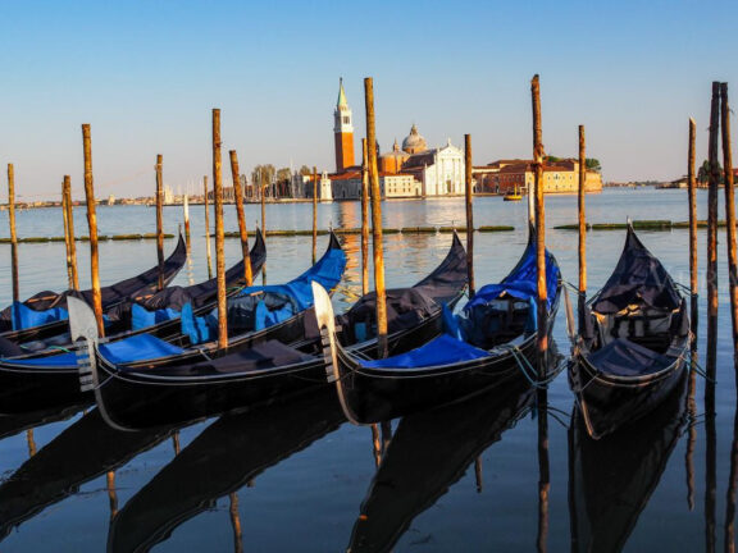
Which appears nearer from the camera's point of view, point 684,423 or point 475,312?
point 684,423

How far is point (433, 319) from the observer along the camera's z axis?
9.36 metres

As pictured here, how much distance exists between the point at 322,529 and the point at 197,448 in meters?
2.00

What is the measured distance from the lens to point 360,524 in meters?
4.99

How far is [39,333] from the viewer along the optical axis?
9.97 m

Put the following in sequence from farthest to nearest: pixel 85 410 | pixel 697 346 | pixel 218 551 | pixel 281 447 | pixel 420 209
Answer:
1. pixel 420 209
2. pixel 697 346
3. pixel 85 410
4. pixel 281 447
5. pixel 218 551

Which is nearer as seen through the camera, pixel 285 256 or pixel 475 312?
pixel 475 312

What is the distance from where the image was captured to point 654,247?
2354cm

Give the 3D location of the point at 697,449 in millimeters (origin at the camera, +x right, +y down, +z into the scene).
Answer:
(2591, 1368, 5979)

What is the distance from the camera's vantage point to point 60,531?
16.6 feet

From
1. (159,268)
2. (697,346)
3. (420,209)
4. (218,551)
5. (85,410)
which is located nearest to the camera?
(218,551)

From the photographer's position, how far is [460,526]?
487cm

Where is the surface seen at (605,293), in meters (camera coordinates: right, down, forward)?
(2.76, 0.20, 8.89)

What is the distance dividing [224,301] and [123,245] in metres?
27.4

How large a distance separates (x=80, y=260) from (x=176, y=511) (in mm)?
24082

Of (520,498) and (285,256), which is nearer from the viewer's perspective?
(520,498)

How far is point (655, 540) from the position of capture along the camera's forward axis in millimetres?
4572

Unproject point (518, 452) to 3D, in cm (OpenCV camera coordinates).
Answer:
(121, 142, 617)

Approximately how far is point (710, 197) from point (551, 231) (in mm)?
26511

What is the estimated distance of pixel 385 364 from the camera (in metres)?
6.41

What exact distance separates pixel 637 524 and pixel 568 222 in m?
37.2

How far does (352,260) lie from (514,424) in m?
16.7

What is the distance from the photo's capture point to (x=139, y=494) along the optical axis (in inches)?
222
